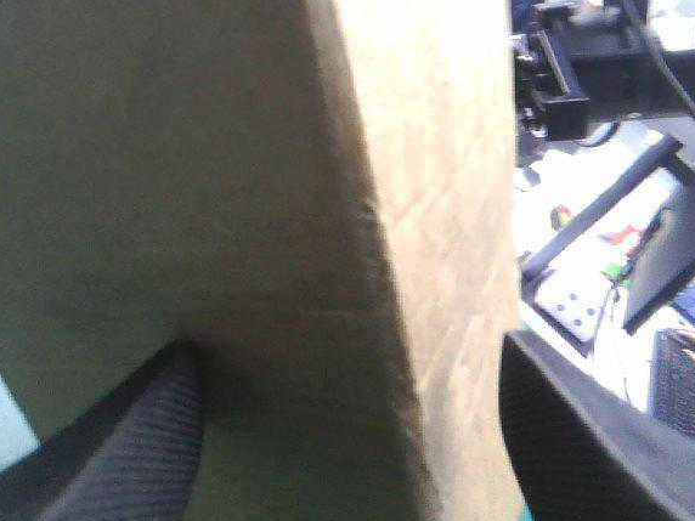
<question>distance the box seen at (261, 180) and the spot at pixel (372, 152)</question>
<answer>0.7 inches</answer>
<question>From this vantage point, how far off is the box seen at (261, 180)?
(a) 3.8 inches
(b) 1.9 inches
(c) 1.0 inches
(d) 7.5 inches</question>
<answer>(a) 3.8 inches</answer>
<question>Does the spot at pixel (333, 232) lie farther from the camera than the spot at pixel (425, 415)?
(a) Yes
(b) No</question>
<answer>(b) No</answer>
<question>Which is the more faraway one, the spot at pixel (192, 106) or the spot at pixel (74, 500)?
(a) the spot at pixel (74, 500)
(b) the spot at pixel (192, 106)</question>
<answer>(b) the spot at pixel (192, 106)</answer>
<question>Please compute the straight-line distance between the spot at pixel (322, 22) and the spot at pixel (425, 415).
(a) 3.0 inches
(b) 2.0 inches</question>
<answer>(a) 3.0 inches</answer>
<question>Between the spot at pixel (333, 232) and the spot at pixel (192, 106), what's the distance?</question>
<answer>1.2 inches</answer>
